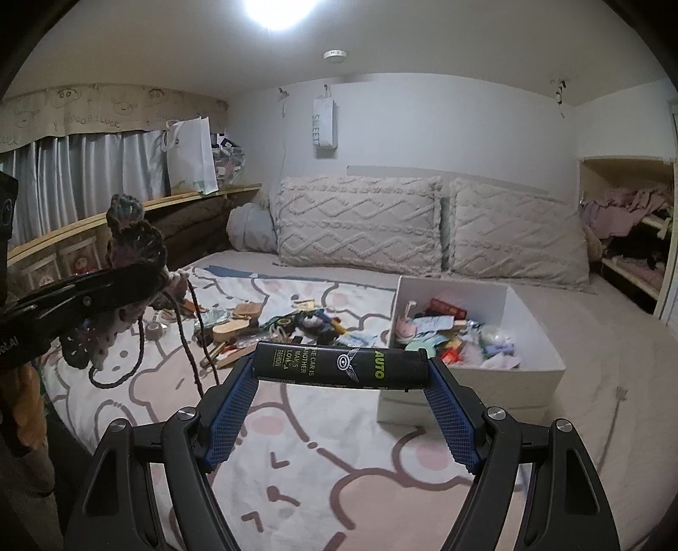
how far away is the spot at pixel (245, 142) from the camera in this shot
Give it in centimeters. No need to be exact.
about 141 centimeters

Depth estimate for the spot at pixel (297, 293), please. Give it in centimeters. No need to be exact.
about 72 centimeters

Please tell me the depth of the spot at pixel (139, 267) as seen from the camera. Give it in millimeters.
about 96 millimeters

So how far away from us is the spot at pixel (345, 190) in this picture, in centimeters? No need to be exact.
about 98 centimeters

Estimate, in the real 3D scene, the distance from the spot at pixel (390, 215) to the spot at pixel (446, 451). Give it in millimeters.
about 824 millimeters

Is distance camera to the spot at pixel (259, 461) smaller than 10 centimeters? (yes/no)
no

